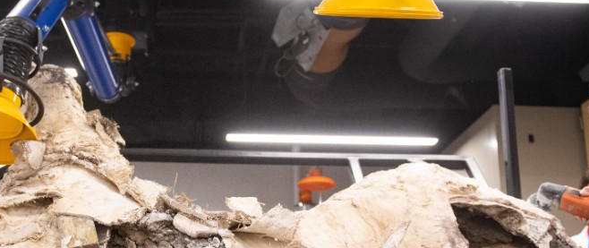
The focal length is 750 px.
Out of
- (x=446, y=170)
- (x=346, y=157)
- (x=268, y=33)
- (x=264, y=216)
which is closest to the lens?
(x=264, y=216)

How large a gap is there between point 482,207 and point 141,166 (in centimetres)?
195

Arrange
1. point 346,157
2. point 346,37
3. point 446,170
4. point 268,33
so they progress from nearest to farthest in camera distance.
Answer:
point 446,170
point 346,157
point 346,37
point 268,33

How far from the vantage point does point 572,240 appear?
249cm

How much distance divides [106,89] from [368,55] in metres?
4.11

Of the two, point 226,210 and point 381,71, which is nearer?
point 226,210

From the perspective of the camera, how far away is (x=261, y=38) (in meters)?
7.00

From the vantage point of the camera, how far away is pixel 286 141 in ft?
25.6

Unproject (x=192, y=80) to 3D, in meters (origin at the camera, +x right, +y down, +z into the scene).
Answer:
(-1.03, -0.44, 7.53)

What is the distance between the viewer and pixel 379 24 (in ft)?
23.1

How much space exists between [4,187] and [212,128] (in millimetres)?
5380

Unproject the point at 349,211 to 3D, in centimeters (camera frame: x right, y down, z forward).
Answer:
(18, 29, 250)

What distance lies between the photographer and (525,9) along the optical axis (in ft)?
22.0

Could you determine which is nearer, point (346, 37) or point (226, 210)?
point (226, 210)

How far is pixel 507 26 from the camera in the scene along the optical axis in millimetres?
6738

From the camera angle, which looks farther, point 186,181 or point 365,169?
point 365,169

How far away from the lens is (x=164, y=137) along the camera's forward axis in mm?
7680

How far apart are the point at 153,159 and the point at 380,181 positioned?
4.46ft

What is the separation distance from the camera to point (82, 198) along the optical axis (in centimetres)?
224

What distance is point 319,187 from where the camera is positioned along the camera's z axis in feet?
15.9

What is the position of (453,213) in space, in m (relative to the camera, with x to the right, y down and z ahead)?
(0.50, 0.29, 2.45)

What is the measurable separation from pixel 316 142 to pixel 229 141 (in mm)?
906

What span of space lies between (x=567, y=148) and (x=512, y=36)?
1059 mm
